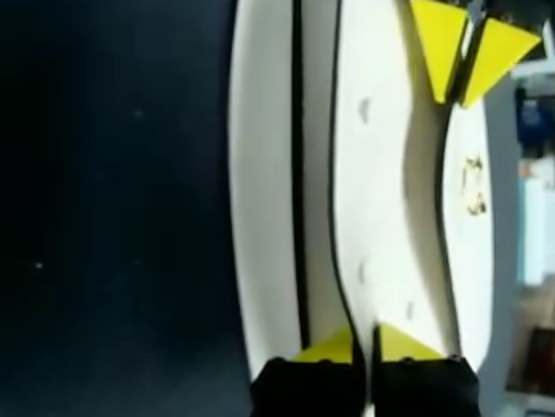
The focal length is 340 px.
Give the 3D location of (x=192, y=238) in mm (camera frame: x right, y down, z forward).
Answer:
(-30, 10, 116)

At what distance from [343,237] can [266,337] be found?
0.063 meters

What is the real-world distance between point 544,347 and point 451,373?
518.5 centimetres

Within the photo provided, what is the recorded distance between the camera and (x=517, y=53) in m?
0.087

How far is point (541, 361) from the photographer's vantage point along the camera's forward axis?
333.4 centimetres

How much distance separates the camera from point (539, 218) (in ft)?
4.031

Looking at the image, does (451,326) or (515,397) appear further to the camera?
(515,397)

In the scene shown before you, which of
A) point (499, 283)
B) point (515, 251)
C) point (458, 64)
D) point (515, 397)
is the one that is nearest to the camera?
point (458, 64)

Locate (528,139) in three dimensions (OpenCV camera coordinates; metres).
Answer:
(2.019, -0.571, 2.180)

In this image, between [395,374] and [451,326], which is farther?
[451,326]

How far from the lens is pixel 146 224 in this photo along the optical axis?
106mm

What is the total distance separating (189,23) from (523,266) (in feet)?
5.633

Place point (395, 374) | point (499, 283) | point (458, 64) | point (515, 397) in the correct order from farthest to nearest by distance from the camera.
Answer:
point (515, 397) > point (499, 283) > point (458, 64) > point (395, 374)

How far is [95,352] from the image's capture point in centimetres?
9.2

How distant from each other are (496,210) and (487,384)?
8.84 inches

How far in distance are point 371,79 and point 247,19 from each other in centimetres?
6.2

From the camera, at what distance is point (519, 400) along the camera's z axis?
7.322ft

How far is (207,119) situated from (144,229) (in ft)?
0.145

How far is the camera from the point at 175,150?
0.111 meters

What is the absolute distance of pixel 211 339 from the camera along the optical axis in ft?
0.389

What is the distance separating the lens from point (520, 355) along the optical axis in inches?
133.52

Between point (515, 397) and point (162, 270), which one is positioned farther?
point (515, 397)

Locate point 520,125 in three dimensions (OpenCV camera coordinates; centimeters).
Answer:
(193.2, -68.6, 217.5)
